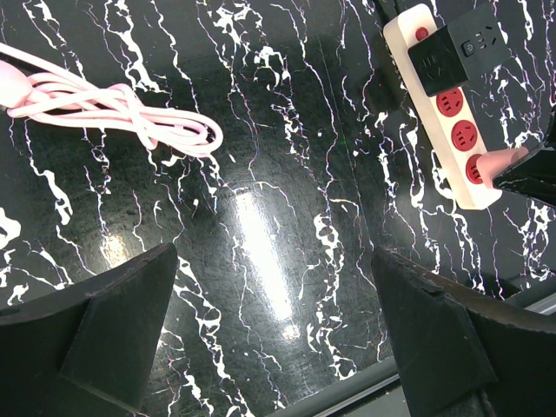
Would it be wrong to deny that the pink plug adapter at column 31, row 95 is to the left of the power strip, from the camera's perspective?
A: no
B: yes
B

Looking from the camera, should the label 'the pink plug adapter is on the left of the power strip' be rejected?
A: yes
B: no
B

